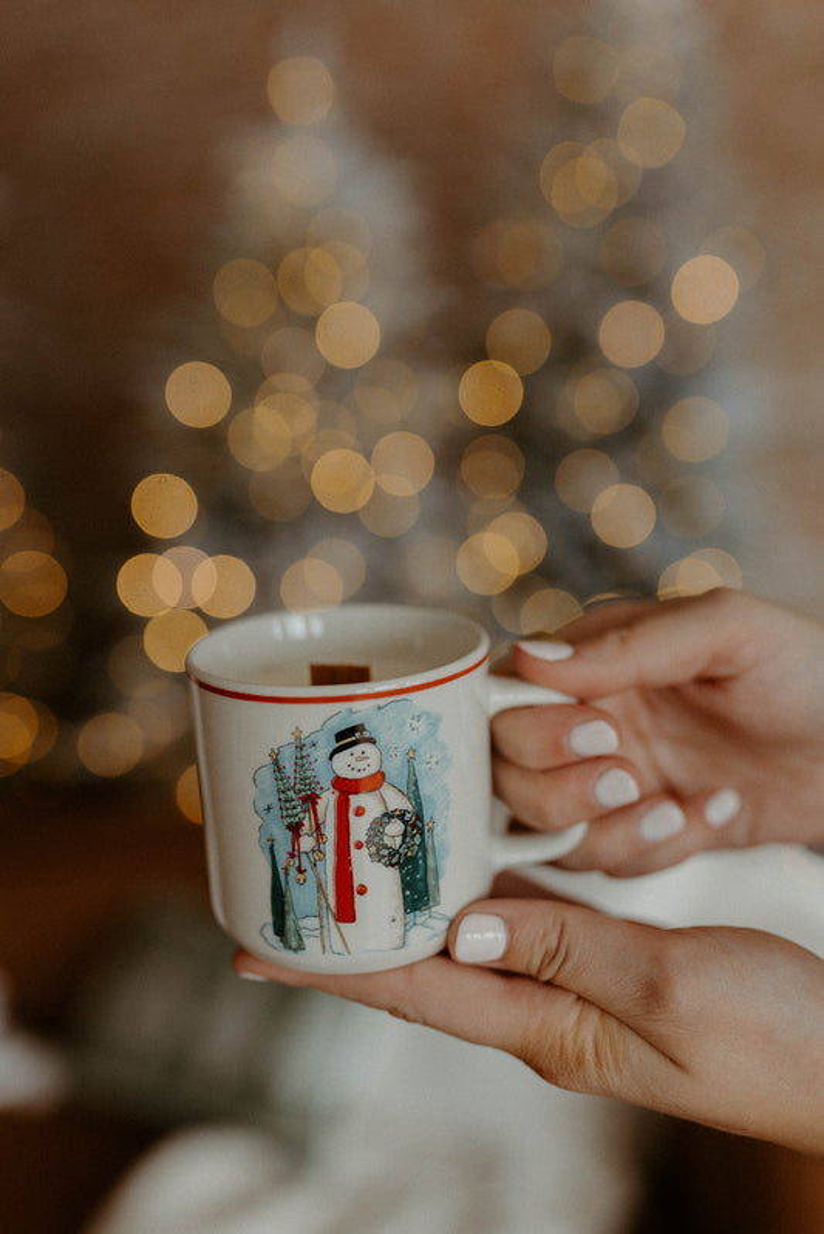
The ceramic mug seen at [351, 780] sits 35.5 cm from the camera.
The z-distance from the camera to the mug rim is 35.0 cm.
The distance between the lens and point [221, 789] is 37.3 cm.
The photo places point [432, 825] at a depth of 37.0 cm.
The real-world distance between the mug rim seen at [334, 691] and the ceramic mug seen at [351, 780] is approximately 2.5 cm.
